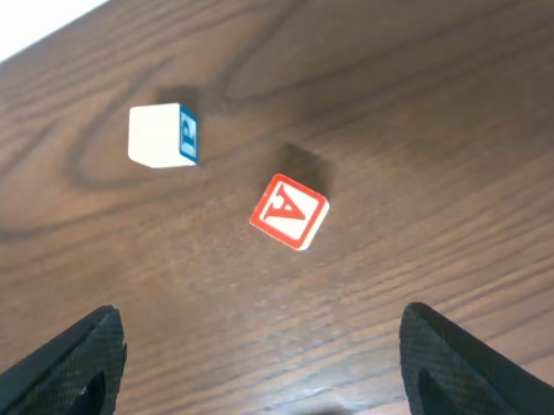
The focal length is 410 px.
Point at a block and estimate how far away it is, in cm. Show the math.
Position in the image: (163, 125)
Opposite edges: (128, 135), (197, 135)
Size in the image = 197 - 128 = 69 px
True size ≈ 4.0 cm
Distance from the camera = focal length * true size / size in the image = 410 * 4.0 / 69 = 23.8 cm
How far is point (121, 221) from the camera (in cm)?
26.0
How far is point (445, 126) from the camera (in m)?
0.223
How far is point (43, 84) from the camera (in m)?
0.289
